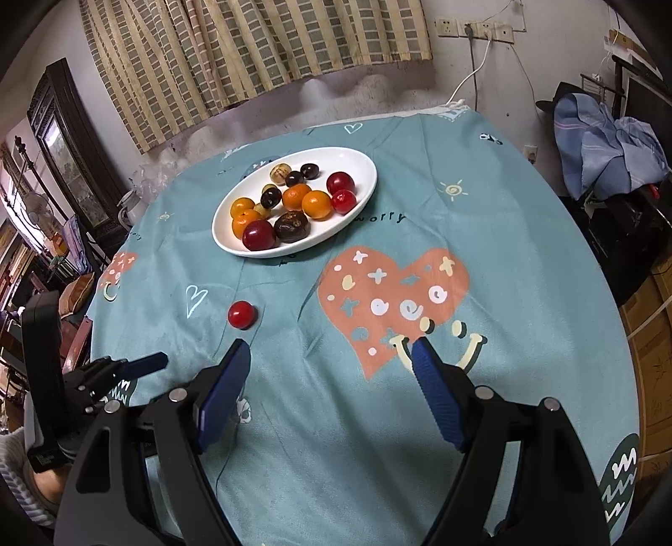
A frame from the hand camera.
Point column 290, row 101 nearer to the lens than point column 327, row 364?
no
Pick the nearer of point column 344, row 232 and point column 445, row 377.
point column 445, row 377
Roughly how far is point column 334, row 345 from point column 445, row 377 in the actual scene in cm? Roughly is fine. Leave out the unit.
15
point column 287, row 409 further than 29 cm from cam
no
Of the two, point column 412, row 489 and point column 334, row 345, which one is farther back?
point column 334, row 345
